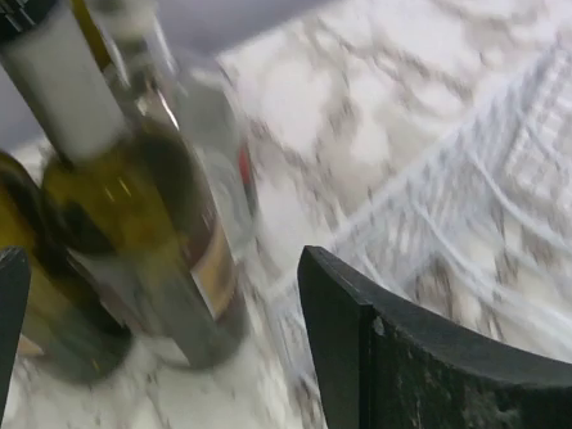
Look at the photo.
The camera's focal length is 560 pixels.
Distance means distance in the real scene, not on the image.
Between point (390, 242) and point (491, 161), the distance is 3.6 in.
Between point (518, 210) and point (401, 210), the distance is 6.7 in.
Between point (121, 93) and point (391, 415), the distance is 10.1 in.
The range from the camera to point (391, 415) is 3.6 in.
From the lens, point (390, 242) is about 12.3 in away.
